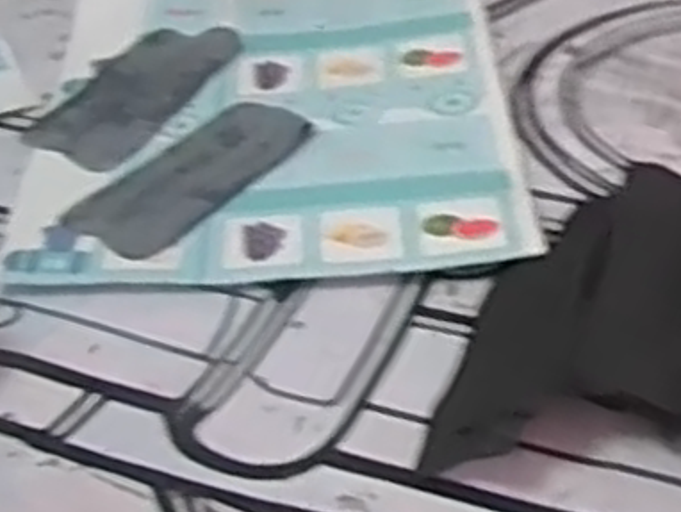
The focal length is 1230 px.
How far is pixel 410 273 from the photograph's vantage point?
2.944 feet

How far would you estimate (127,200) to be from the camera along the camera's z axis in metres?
1.011

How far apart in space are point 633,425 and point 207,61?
575 mm

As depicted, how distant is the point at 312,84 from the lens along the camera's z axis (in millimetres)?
1137

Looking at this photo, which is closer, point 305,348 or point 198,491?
point 198,491

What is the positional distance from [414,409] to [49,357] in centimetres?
26.4

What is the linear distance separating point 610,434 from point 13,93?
0.679m

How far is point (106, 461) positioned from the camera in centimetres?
78.2

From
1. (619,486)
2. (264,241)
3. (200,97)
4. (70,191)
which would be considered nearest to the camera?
(619,486)

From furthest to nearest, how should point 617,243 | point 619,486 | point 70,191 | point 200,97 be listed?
point 200,97, point 70,191, point 617,243, point 619,486

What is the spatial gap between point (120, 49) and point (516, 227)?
1.604 ft

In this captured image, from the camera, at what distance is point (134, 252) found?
3.079ft

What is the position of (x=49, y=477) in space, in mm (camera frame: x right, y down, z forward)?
(-186, 142, 767)

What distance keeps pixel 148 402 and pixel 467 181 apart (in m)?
0.311

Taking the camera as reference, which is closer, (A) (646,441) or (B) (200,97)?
(A) (646,441)

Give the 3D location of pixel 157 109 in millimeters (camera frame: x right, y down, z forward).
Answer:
(-163, -131, 1094)

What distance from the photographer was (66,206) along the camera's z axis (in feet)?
3.290

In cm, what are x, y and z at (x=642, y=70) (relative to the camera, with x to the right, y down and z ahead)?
(26.1, -16.1, 112.5)

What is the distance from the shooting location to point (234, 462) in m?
0.769

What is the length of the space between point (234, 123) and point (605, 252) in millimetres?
390

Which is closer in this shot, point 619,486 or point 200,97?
point 619,486

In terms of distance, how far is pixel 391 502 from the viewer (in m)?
0.732

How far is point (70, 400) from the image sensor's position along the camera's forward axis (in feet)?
2.693
